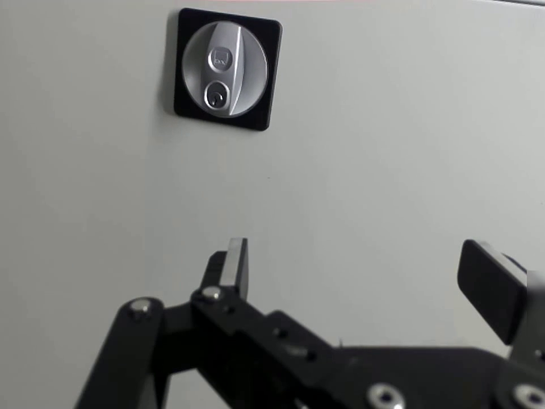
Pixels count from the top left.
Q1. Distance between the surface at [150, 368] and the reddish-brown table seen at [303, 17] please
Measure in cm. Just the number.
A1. not in the image

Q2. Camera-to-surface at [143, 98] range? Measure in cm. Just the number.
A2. 37

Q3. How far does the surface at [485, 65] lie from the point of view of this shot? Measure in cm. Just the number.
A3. 30

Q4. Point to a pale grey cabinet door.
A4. [88, 227]

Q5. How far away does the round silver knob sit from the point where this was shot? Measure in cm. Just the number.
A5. 33

